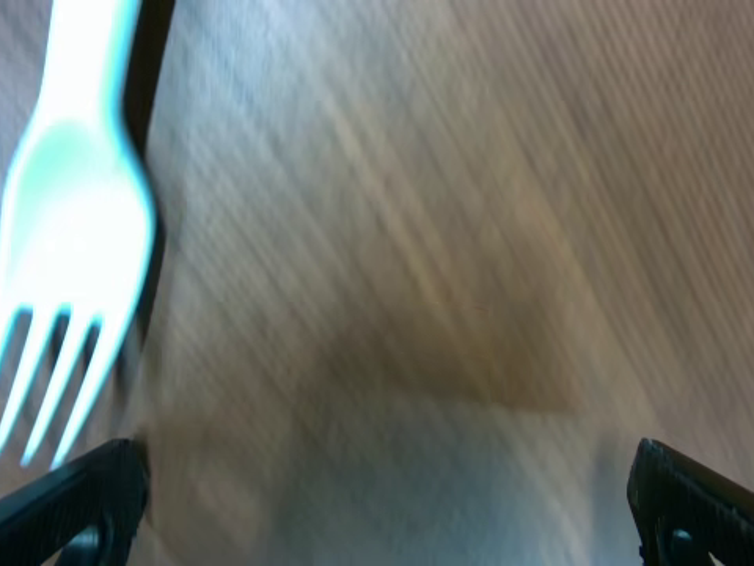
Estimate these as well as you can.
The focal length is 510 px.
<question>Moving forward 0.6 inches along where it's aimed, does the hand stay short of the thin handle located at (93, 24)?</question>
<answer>yes</answer>
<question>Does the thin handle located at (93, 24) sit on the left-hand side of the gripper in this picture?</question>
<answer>yes</answer>
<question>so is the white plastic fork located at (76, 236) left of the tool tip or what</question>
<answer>yes</answer>
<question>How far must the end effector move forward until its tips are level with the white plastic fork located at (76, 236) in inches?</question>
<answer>Moving straight along its axis, the tool tip reaches the level of the white plastic fork located at (76, 236) after 0.7 inches.</answer>
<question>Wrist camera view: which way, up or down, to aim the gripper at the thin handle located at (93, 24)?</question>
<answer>To face the thin handle located at (93, 24) head-on, the arm should shift in its camera frame up.</answer>
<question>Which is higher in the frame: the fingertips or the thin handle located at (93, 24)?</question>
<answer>In the frame, the thin handle located at (93, 24) appears higher than the fingertips.</answer>
